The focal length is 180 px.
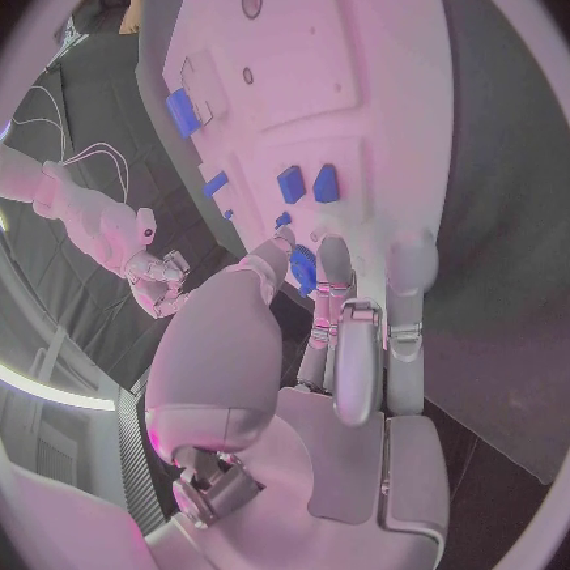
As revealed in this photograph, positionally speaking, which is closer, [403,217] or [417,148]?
[417,148]

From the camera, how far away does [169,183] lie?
990mm

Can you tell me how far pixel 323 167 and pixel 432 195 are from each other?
75 mm

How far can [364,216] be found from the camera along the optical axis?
124 mm

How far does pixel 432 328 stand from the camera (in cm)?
14.4

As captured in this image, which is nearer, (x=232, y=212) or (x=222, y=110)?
(x=222, y=110)

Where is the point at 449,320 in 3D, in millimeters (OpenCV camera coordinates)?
(151, 26, 121)

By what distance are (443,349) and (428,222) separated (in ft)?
0.43

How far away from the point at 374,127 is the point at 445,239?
0.07m

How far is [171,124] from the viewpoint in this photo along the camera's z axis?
0.35 metres

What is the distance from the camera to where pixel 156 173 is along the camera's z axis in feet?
3.13

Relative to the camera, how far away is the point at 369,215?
124 millimetres

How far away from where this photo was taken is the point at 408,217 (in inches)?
3.87

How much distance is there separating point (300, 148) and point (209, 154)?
22.0cm

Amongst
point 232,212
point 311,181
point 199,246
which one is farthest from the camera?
point 199,246

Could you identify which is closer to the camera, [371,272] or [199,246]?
[371,272]

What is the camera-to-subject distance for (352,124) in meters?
0.09

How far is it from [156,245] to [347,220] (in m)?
1.24

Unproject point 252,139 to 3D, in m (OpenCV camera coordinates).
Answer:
(-0.035, -0.126, 0.167)

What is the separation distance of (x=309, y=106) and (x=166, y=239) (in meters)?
1.23

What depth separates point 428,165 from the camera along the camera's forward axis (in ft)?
0.23

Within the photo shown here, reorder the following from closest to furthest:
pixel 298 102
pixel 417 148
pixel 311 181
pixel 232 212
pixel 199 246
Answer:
1. pixel 417 148
2. pixel 298 102
3. pixel 311 181
4. pixel 232 212
5. pixel 199 246

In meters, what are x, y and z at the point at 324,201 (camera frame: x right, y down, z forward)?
(0.029, -0.049, 0.123)
